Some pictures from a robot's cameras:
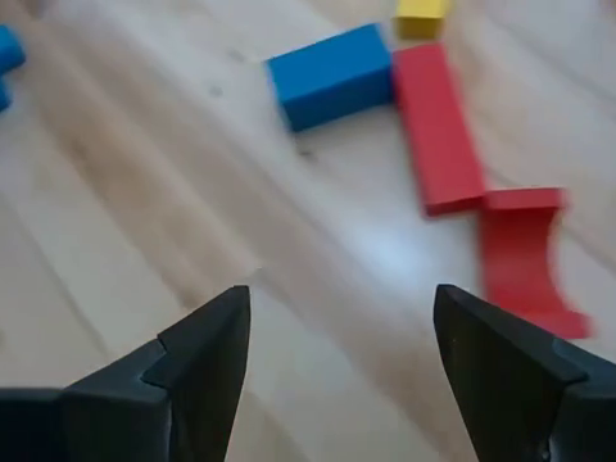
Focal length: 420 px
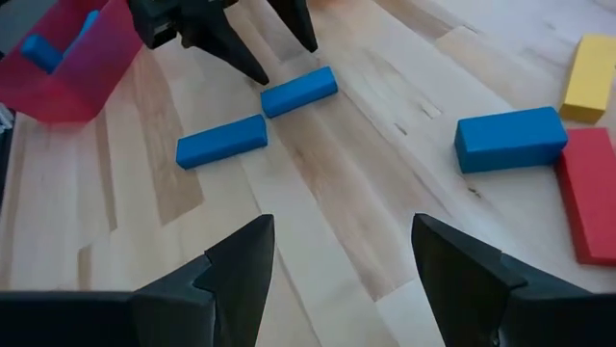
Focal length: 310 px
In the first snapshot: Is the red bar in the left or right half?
Right.

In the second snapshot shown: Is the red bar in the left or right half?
Right.

